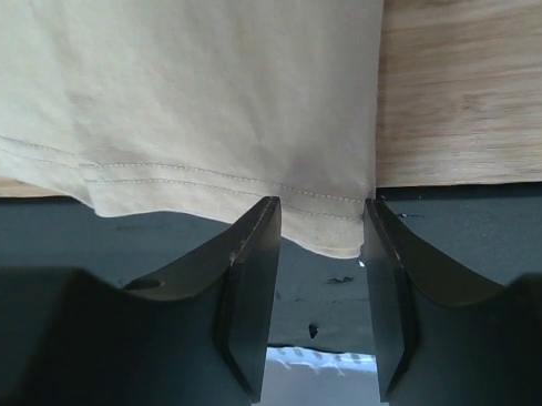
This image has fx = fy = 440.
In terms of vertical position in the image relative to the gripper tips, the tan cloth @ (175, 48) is further up.
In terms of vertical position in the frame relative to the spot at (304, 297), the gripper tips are further up.
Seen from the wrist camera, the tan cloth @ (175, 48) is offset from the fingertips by 45 mm to the left.
